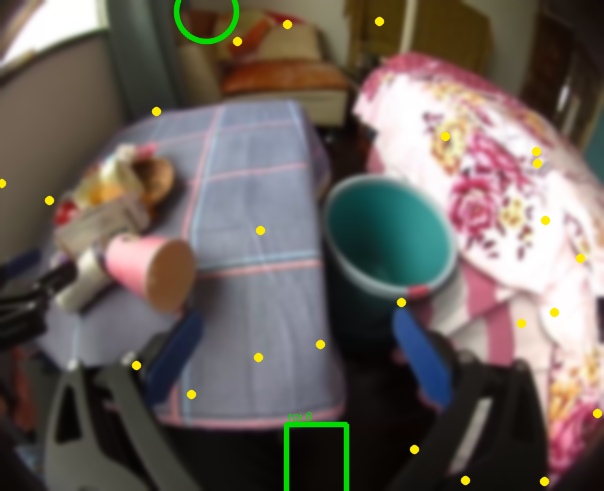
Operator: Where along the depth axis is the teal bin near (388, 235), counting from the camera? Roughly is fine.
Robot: around 49 cm
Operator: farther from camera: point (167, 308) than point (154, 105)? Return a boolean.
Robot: false
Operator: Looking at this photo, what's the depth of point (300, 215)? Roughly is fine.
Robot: around 28 cm
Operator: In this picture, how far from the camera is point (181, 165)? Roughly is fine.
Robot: around 34 cm
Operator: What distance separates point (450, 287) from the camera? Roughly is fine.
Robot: around 36 cm
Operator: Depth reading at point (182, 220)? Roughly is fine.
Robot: around 27 cm
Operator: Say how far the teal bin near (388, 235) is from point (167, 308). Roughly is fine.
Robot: around 45 cm
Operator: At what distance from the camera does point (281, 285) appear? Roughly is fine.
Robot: around 23 cm
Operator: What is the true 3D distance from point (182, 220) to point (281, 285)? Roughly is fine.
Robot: around 16 cm
